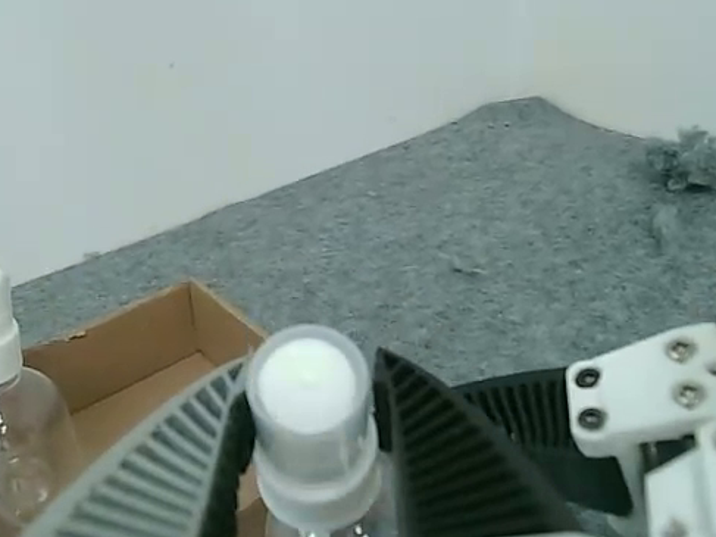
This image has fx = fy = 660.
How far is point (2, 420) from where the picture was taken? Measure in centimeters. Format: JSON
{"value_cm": 24.2}
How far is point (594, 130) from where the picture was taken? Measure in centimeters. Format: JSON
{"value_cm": 73.6}
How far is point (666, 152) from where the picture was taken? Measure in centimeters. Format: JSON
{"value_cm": 61.0}
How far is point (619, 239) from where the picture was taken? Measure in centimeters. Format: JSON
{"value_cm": 53.1}
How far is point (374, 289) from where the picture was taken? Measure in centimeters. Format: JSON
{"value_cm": 47.4}
